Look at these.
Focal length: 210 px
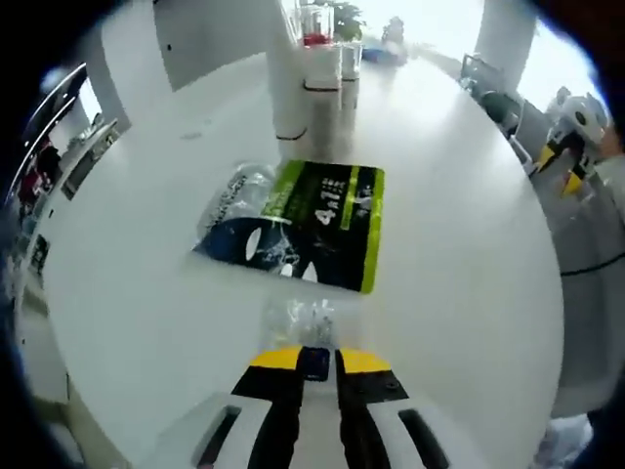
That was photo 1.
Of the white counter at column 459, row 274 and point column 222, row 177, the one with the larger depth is point column 222, row 177.
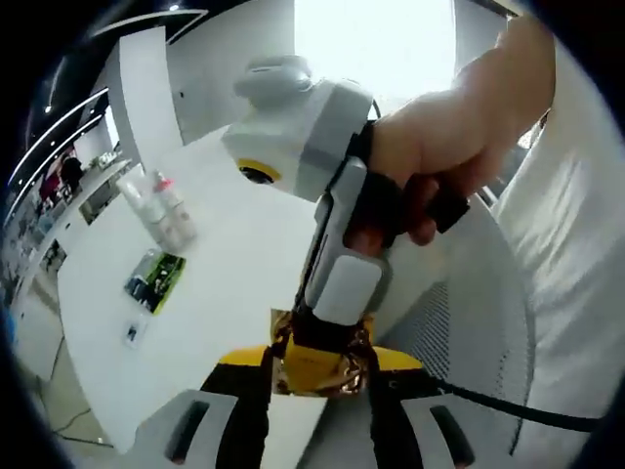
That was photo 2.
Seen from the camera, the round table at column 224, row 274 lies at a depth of 29.9 centimetres.
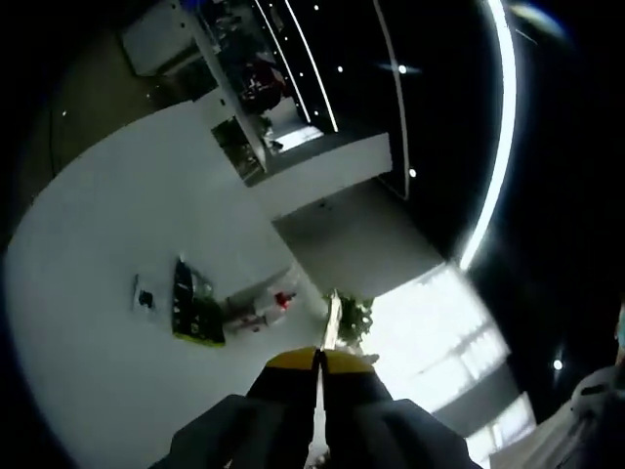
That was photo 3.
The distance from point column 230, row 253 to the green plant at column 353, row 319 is 90.7 centimetres.
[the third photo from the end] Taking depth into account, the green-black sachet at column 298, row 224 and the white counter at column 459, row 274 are 13.7 centimetres apart.
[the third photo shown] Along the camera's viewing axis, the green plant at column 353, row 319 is 121.6 centimetres out.
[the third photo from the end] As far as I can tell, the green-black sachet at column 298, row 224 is 15.7 centimetres from the camera.
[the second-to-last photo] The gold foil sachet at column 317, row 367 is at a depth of 9.7 centimetres.
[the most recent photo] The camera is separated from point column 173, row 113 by 40.6 centimetres.
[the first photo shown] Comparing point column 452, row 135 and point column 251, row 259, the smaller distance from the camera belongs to point column 251, row 259.
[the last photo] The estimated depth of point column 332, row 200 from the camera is 369.8 centimetres.
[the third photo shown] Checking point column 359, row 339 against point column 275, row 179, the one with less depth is point column 359, row 339.
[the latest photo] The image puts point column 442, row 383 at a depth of 182.1 centimetres.
